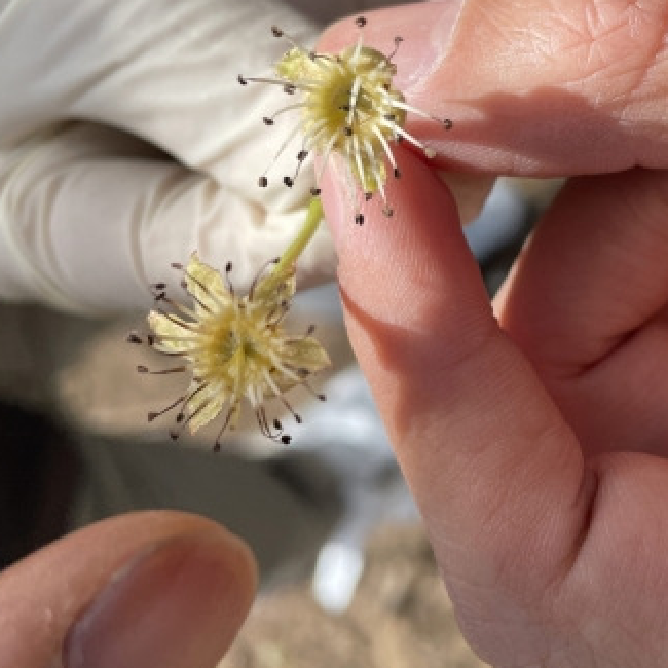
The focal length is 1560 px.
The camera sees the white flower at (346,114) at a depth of 14.5 cm.
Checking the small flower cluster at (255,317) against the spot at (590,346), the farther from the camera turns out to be the spot at (590,346).
